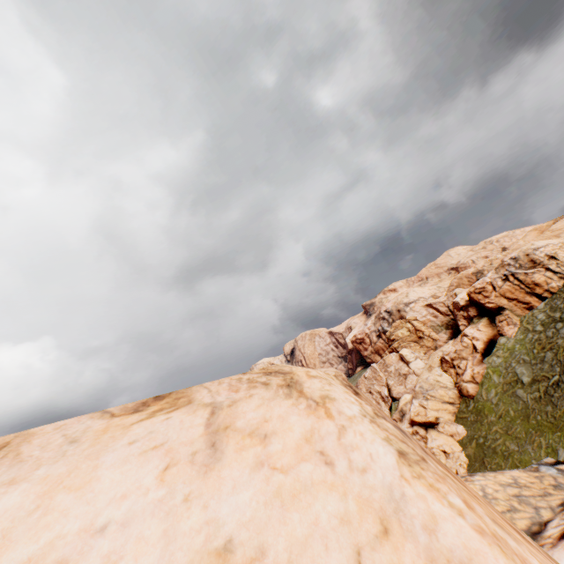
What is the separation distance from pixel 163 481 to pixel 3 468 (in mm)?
1881

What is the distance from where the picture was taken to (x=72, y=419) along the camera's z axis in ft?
13.8

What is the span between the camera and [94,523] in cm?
275

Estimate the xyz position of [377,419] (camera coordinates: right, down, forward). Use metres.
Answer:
(1.64, 2.36, 4.85)

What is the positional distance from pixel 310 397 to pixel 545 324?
115 ft

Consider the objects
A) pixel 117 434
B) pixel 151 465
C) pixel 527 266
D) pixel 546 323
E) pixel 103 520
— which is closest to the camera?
pixel 103 520

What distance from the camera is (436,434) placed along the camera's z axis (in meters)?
30.8

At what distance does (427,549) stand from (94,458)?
3.81 m

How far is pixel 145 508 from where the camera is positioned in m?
2.93

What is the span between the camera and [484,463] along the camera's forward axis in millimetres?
24688

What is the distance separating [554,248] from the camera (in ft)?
104

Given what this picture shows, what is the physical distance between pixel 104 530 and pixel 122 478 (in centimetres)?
54

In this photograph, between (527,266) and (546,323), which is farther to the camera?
(527,266)

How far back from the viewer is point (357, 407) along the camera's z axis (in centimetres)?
494

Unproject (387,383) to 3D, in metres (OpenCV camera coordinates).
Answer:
(15.82, 15.29, 42.38)

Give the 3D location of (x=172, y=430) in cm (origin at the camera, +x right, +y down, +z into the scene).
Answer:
(-155, 210, 398)

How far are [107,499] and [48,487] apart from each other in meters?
0.69

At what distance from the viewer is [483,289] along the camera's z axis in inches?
1393

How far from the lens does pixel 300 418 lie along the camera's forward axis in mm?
4457

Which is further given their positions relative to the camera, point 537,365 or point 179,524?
point 537,365

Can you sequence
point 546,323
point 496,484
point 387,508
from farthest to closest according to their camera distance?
point 546,323 → point 496,484 → point 387,508

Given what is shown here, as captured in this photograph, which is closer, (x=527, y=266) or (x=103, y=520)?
(x=103, y=520)

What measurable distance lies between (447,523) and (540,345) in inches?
1331
